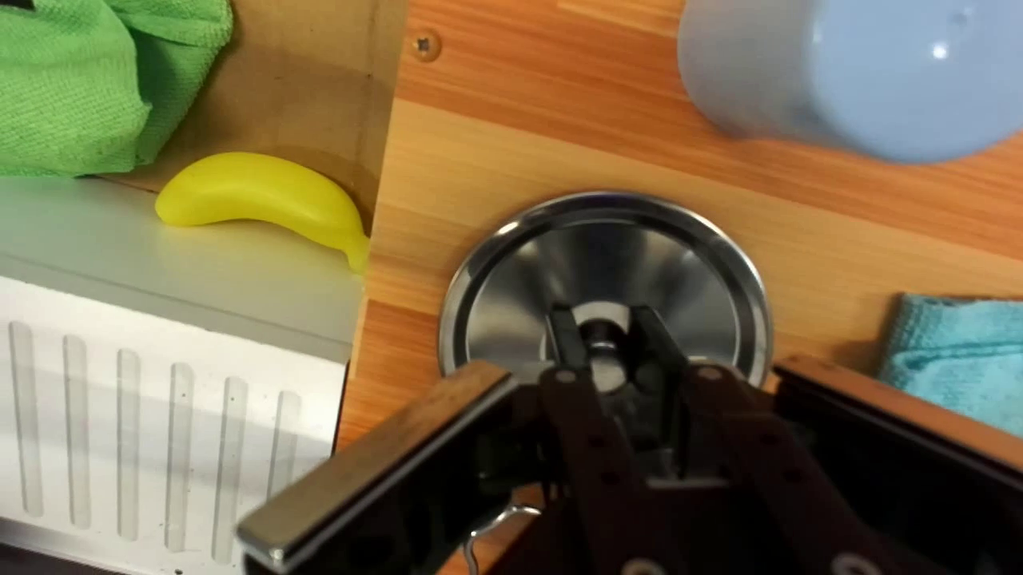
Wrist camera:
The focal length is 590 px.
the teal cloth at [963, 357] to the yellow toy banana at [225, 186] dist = 0.272 m
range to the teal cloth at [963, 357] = 0.161 m
